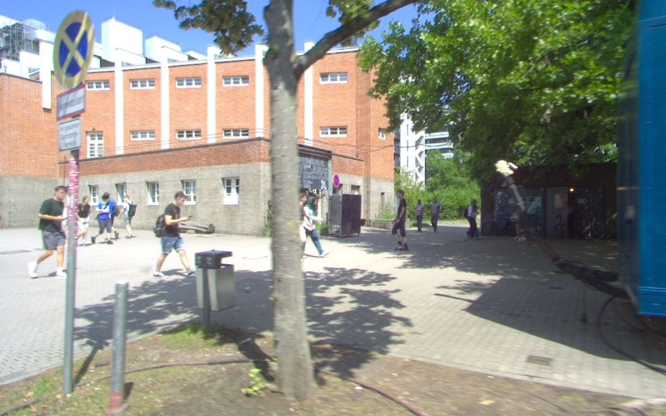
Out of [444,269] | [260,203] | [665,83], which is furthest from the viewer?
[260,203]

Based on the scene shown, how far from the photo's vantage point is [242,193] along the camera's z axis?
1833 centimetres

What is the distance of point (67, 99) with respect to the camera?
137 inches

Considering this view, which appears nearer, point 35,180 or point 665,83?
point 665,83

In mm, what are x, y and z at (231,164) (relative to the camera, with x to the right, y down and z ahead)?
(-4647, -1947, 18743)

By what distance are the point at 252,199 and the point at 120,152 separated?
587 inches

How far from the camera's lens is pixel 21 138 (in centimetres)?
2563

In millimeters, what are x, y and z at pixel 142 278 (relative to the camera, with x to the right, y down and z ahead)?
(-3995, 1425, 8601)

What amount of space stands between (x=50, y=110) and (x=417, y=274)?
2869 cm

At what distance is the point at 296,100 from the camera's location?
9.90 feet

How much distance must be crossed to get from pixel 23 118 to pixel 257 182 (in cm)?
1838

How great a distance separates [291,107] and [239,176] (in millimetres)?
16018

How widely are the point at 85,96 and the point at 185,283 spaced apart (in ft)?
17.4

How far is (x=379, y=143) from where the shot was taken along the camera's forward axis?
26.3 m

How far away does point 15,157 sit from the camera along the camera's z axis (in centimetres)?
2550

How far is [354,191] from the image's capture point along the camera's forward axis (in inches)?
980

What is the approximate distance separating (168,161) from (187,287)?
1535cm

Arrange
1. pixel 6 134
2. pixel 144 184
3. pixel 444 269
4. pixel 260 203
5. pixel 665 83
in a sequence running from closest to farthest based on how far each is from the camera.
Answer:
pixel 665 83 → pixel 444 269 → pixel 260 203 → pixel 144 184 → pixel 6 134

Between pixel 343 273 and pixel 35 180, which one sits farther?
pixel 35 180

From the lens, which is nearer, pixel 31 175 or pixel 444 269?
pixel 444 269

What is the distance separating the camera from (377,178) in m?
26.0

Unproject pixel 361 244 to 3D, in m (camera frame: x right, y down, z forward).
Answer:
(1.08, 1.32, 14.99)

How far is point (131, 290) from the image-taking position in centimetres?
747
